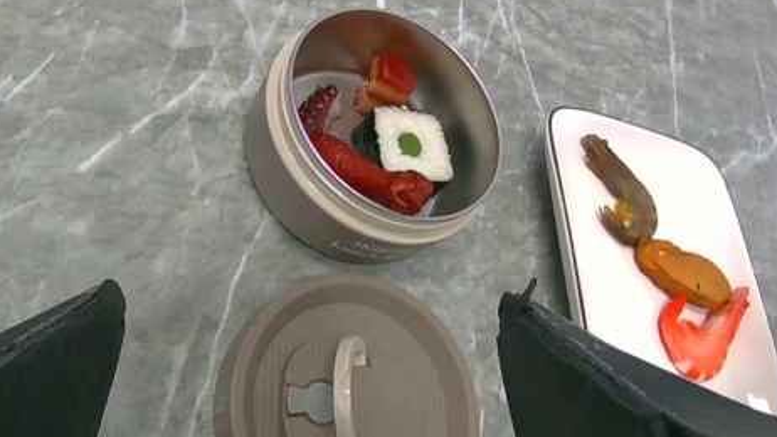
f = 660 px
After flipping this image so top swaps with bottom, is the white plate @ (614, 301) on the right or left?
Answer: Right
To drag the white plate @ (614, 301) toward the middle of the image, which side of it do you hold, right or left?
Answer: Left
